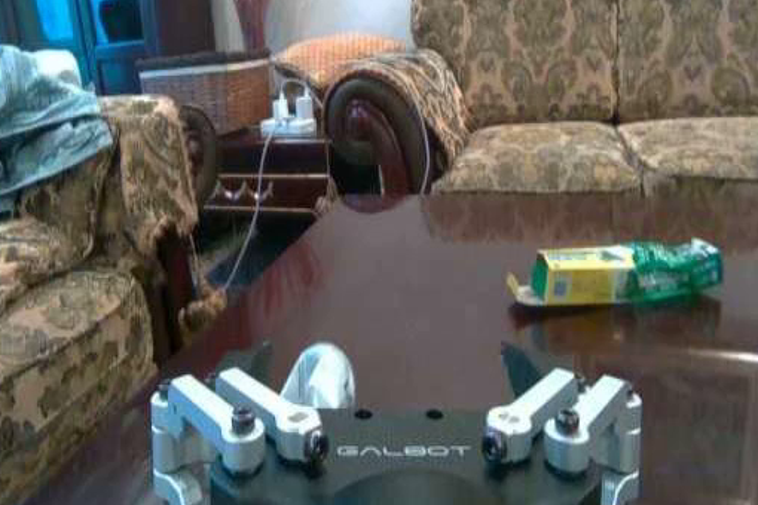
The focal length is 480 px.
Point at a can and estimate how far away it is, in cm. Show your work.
Position in the image: (321, 379)
Endpoints: (287, 375), (354, 375)
Apparent span = 354 - 287 = 67 px
Physical span ≈ 5.5 cm
Depth = focal length · physical span / apparent span = 480 · 5.5 / 67 = 39.4 cm
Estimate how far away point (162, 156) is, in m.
1.065
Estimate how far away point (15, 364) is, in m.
0.722
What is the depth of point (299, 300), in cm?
63.1
